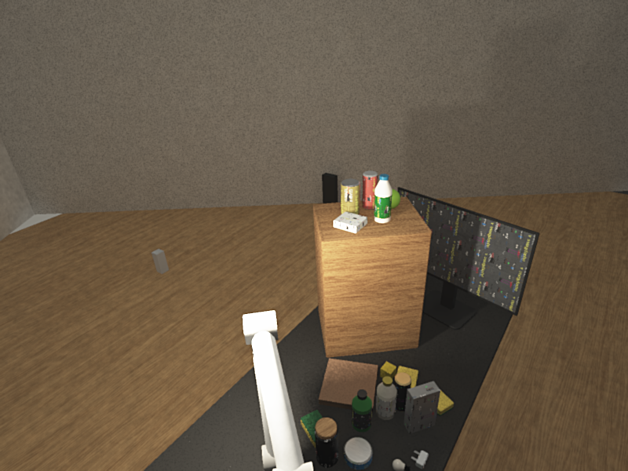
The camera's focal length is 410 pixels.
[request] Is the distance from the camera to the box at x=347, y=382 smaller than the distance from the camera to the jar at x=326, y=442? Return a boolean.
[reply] false
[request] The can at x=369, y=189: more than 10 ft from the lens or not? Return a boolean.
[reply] false
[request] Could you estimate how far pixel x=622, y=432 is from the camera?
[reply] about 6.9 ft
